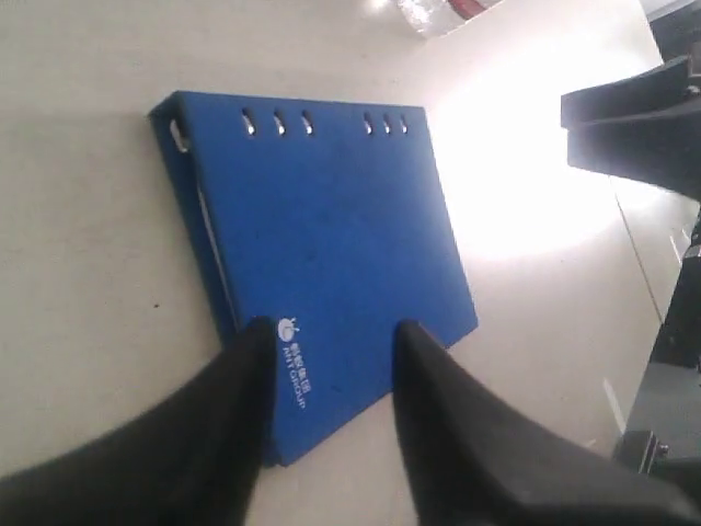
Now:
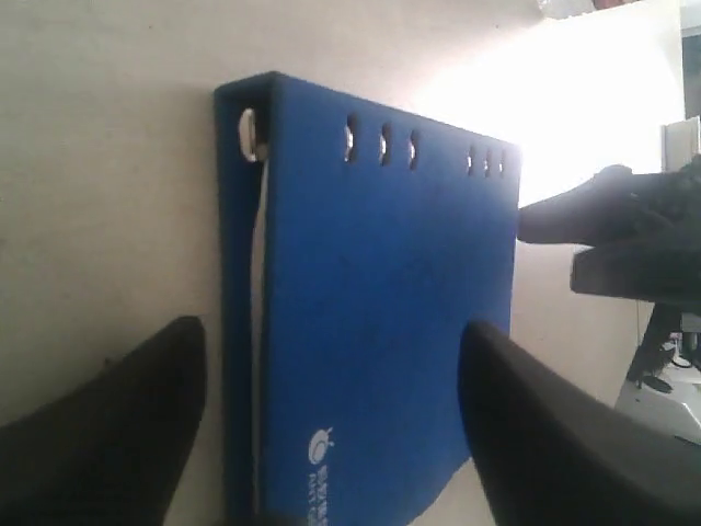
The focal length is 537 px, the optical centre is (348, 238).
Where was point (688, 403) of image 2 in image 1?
out of view
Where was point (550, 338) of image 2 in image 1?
[514, 323]
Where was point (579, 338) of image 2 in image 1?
[561, 321]
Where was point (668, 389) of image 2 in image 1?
out of view
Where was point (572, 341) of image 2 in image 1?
[550, 325]
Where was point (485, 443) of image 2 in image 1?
on the gripper
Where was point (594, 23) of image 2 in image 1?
[502, 30]
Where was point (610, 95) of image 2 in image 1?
[544, 90]
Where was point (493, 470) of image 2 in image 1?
on the gripper
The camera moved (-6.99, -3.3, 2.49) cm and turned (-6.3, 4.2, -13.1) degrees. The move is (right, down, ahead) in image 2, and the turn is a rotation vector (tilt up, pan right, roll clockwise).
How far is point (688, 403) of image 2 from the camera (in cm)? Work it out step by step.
Same point in image 1: out of view, so can't triangulate
Depth ≈ 135.9 cm
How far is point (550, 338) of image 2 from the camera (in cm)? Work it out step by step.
Same point in image 1: (514, 323)
Lens distortion: small
Without the rotation = (514, 323) rotated by (6.3, -4.2, 13.1) degrees = (454, 292)
Parallax in x = 454 - 550 = -96 px
Pixels from centre = 454 - 348 = 106 px
Depth = (focal length * move right - pixels from centre * move ahead) / parallax = (537 * (-6.99) - 106 * 2.49) / (-96) = (-3753.63 - 263.94) / (-96) = -4017.57 / (-96) = 41.8 cm
